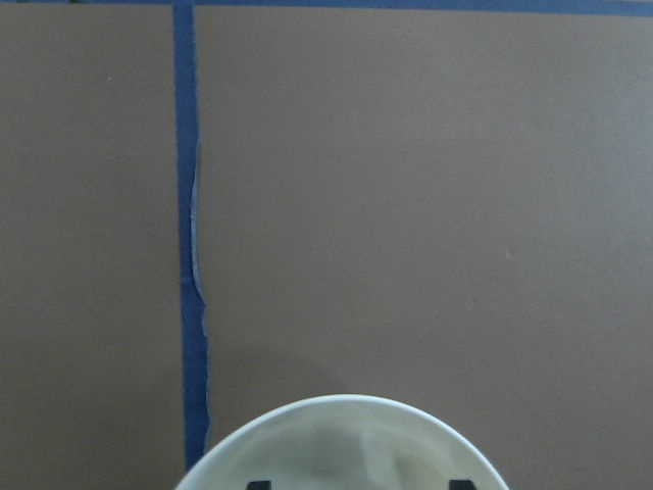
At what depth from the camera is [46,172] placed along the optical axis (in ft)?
0.64

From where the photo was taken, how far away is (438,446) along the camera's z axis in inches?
7.12

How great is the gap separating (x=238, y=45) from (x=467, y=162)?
0.396 feet

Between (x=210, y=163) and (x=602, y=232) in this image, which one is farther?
(x=602, y=232)

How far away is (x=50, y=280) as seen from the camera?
0.606ft

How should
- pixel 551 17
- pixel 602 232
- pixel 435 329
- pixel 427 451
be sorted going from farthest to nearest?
pixel 551 17
pixel 602 232
pixel 435 329
pixel 427 451

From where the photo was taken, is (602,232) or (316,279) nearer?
(316,279)

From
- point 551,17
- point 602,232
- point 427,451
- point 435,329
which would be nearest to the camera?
point 427,451

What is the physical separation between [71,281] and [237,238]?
0.07 m

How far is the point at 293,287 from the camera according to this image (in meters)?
0.20

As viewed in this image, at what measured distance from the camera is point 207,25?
0.725 feet

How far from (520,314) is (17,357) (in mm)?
205

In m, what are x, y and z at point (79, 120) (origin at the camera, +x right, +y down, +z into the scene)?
(-0.105, -0.054, 0.201)

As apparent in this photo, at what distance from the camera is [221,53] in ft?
0.72

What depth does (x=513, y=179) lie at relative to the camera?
0.23 metres

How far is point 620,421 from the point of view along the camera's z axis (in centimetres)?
20.6

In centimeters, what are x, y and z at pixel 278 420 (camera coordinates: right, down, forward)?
(-1.8, 6.4, 17.7)

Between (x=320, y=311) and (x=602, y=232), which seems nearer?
(x=320, y=311)

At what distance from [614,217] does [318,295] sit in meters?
0.15

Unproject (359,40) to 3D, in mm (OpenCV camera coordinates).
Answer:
(16, -101, 232)

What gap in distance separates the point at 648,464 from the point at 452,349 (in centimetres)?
9.9

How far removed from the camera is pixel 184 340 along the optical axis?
0.19m

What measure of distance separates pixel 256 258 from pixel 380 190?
0.209 feet
